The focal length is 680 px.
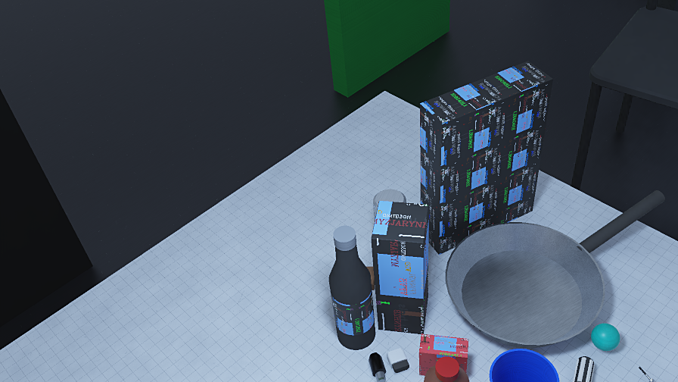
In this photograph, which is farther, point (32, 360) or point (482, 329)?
point (32, 360)

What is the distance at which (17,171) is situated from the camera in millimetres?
1757

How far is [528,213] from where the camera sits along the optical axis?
121.7 cm

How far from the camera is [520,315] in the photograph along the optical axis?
1.06 meters

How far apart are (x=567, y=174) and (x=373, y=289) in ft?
4.21

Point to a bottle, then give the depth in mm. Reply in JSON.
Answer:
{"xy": [351, 292], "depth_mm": 949}

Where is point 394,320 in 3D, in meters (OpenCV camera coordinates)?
(0.085, 0.198, 1.043)

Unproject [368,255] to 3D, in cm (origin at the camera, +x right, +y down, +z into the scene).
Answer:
(5.0, 11.2, 117.9)

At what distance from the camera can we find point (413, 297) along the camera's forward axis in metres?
0.99

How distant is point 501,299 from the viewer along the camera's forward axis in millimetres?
1085

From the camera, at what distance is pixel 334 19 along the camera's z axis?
237.8cm

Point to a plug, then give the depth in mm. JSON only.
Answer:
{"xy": [398, 360], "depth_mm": 1008}

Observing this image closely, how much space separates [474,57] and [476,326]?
6.162 ft

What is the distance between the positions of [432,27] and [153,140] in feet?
3.90

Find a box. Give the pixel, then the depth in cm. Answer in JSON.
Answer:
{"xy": [482, 152], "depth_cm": 105.1}

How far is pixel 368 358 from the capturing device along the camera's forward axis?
101.6 cm

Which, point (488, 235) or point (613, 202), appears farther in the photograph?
point (613, 202)

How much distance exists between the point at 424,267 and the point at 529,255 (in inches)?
10.26

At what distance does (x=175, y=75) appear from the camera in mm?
2803

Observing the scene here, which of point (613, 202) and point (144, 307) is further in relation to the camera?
point (613, 202)
